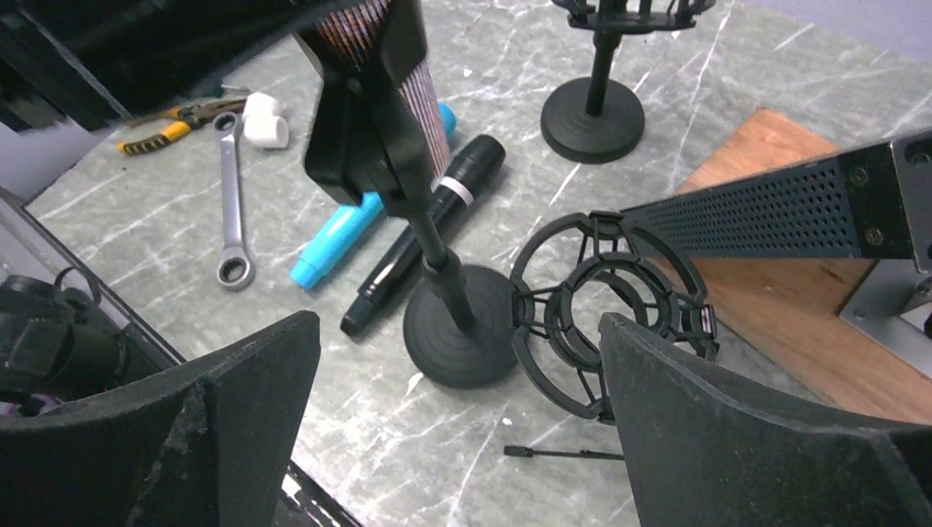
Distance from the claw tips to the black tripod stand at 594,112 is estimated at 16.1 inches.
